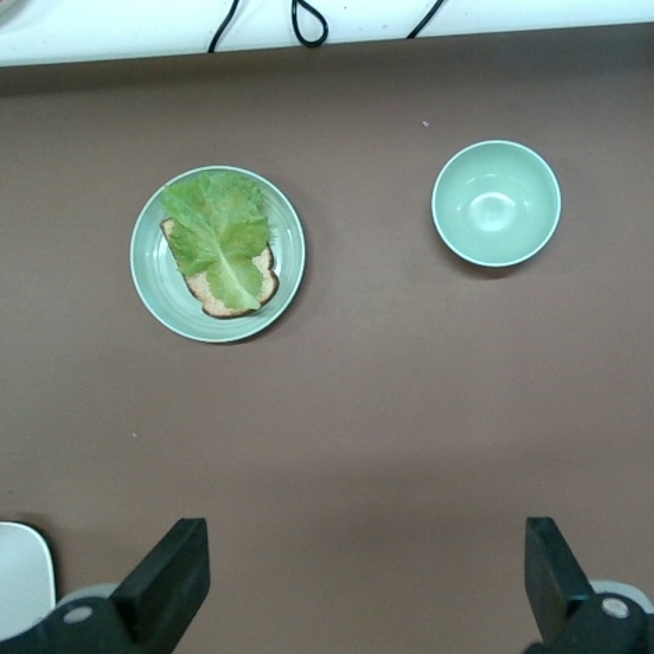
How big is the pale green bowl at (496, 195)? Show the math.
Actual size ~ 13.5 cm
Edge pixels: (432, 203), (560, 203)
Size in pixels = 560 - 432 = 128 px
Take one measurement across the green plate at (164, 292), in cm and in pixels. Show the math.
Actual size ~ 19.7 cm
Edge pixels: (131, 253), (305, 253)
Size in pixels = 305 - 131 = 174 px
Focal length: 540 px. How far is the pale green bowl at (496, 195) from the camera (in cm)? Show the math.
Depth = focal length * actual size / size in pixels = 540 * 13.5 / 128 = 57.0 cm
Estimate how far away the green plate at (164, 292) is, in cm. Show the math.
Depth = focal length * actual size / size in pixels = 540 * 19.7 / 174 = 61.1 cm
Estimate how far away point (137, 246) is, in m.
0.607
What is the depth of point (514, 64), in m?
0.625
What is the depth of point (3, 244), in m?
0.637
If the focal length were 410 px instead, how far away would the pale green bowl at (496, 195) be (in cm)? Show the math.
Depth = focal length * actual size / size in pixels = 410 * 13.5 / 128 = 43.2 cm
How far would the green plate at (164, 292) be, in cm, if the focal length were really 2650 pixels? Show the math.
Depth = focal length * actual size / size in pixels = 2650 * 19.7 / 174 = 300.0 cm
